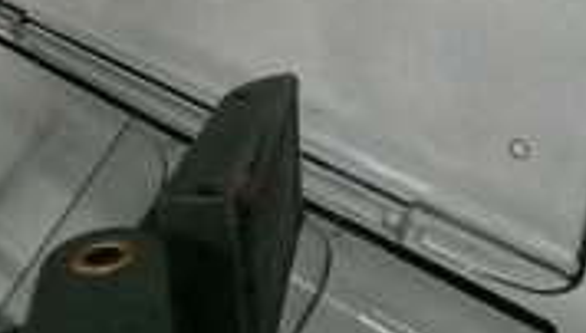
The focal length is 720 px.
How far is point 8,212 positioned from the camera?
0.238 m

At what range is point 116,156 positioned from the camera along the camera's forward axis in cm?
23.0

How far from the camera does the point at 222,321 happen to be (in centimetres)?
7.4

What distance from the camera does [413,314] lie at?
16.9cm

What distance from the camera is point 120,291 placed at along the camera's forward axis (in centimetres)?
6.5

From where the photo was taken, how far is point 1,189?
0.805ft

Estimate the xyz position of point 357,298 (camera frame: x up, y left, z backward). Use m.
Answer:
(-0.032, -0.016, -0.177)

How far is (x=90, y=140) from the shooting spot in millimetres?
239

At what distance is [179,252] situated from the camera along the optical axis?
7.3 centimetres

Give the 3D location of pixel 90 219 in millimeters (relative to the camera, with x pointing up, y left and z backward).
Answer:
(-15, 58, -223)

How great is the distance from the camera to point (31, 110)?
0.259 meters
